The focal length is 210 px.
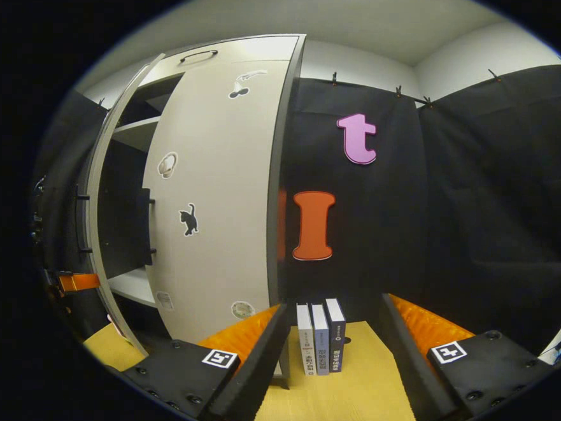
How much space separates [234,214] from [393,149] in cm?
85.4

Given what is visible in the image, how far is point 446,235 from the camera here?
675mm

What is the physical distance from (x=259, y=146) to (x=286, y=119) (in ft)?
0.273

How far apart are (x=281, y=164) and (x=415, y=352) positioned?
1.136 ft

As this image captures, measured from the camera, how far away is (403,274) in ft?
2.584

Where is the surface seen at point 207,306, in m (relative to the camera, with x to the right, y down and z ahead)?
(-0.153, 0.203, 0.332)

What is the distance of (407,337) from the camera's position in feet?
0.224

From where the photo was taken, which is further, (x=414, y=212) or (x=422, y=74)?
(x=422, y=74)

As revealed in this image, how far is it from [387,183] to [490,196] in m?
0.488

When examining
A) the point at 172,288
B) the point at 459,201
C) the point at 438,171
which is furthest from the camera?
the point at 438,171

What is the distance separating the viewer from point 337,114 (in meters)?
0.858

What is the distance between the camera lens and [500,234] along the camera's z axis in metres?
0.406

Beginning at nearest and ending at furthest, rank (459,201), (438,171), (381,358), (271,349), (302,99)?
1. (271,349)
2. (381,358)
3. (459,201)
4. (438,171)
5. (302,99)

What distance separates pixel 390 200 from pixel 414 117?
1.950 feet

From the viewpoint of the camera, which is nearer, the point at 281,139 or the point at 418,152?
the point at 281,139

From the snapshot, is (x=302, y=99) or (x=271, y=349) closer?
(x=271, y=349)

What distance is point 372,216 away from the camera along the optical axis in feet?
2.691

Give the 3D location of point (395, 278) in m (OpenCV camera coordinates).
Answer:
(0.531, 0.373, 0.791)

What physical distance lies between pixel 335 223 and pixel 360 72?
119.2 cm

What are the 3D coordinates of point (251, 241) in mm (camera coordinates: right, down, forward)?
(-51, 58, 334)

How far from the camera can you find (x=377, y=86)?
0.979 m

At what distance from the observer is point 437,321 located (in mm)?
72

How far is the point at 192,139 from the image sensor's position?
334 millimetres
